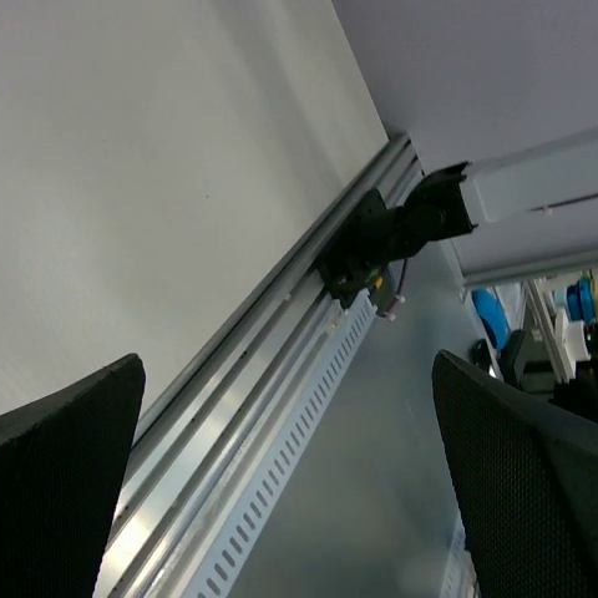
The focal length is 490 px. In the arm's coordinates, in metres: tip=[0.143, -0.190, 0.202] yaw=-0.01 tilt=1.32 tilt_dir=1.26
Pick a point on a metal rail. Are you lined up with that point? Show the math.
Metal rail: at (257, 374)
Spot straight below the gripper: (15, 402)
Error right in the image ≈ 0.202 m
Error up in the image ≈ 0.040 m
Image right, in the arm's axes = (cos(yaw), sin(yaw)) = (cos(-0.01), sin(-0.01)) = (1.000, -0.010)
Image up, in the arm's axes = (-sin(yaw), cos(yaw)) = (0.010, 1.000)
Move = error right × image right + error up × image up = 0.202 × (1.000, -0.010) + 0.040 × (0.010, 1.000) = (0.202, 0.038) m
Goal = tip + move = (0.143, -0.190) + (0.202, 0.038) = (0.345, -0.152) m
Length of the move = √(0.202² + 0.038²) = 0.206 m
Lined up (within 0.02 m)? 0.206 ≥ 0.02, so no
